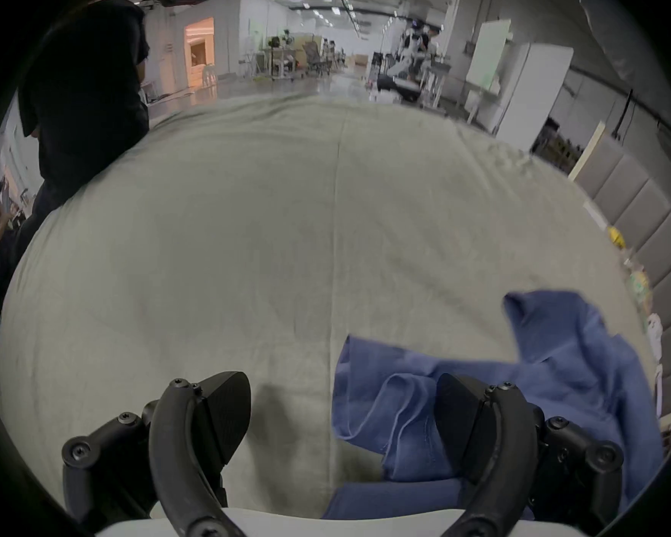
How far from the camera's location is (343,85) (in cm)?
308.1

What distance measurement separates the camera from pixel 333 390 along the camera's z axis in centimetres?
10.3

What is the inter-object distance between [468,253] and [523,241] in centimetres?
11.5

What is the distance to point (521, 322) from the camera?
5.34 inches

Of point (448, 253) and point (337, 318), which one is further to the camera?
point (448, 253)

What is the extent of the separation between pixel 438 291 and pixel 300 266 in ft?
0.341

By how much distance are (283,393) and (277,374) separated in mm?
11

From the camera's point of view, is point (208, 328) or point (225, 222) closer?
point (208, 328)

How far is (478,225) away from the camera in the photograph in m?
0.204

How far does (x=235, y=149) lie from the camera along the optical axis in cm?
26.5

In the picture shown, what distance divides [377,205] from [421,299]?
10.4cm

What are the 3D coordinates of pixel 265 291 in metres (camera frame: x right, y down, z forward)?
(-0.047, 0.015, 0.140)

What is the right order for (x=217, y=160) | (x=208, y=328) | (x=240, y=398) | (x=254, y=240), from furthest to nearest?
(x=217, y=160), (x=254, y=240), (x=208, y=328), (x=240, y=398)

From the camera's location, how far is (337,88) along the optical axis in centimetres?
292.1

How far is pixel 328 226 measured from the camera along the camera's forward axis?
0.589 ft

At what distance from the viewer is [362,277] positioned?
0.500ft

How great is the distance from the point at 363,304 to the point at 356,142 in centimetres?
26.5

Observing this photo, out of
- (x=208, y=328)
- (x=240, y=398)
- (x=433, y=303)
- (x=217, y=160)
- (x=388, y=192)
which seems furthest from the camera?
(x=217, y=160)

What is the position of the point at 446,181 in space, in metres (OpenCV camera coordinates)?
(0.149, -0.119, 0.253)

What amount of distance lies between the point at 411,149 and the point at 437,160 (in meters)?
0.045

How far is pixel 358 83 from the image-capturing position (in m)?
3.347

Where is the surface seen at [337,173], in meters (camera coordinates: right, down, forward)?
(0.002, -0.109, 0.232)

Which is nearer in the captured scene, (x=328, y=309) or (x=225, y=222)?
(x=328, y=309)
